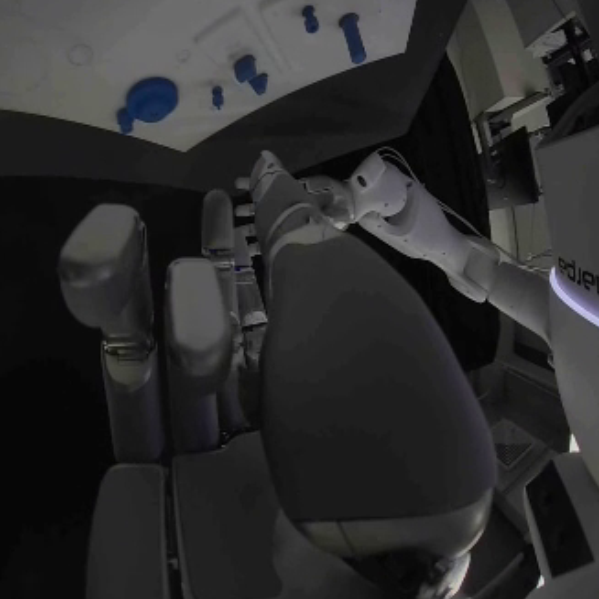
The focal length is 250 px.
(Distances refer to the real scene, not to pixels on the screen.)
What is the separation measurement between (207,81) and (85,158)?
0.211 metres

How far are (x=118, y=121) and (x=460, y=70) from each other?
1625mm

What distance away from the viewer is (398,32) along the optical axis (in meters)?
0.220

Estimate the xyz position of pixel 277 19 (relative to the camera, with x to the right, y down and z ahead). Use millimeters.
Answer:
(-21, -210, 172)

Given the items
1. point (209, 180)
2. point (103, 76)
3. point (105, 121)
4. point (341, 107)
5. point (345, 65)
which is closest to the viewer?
point (103, 76)

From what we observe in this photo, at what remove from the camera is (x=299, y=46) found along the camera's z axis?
21.9 cm

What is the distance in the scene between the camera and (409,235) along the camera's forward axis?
472 millimetres

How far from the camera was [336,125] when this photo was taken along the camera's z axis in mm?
479

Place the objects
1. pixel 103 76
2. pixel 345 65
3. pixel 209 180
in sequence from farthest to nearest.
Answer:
pixel 209 180 → pixel 345 65 → pixel 103 76

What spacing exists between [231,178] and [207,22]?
455mm

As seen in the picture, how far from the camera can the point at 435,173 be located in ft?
3.901

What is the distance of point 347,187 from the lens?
449 mm

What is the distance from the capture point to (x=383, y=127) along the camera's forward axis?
0.547 meters

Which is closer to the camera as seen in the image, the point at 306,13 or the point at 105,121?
the point at 306,13

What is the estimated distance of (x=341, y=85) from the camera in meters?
0.327

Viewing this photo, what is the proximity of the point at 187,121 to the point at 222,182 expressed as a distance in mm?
310

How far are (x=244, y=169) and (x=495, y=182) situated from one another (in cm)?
157.7

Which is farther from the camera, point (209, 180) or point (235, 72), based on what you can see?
point (209, 180)

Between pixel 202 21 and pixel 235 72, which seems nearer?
pixel 202 21

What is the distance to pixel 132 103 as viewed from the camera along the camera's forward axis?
7.68 inches

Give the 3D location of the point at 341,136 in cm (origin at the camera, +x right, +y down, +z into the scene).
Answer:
(10.4, -32.0, 54.9)

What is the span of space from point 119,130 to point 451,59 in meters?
1.644

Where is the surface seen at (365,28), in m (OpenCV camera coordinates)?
(0.075, -0.243, 0.205)
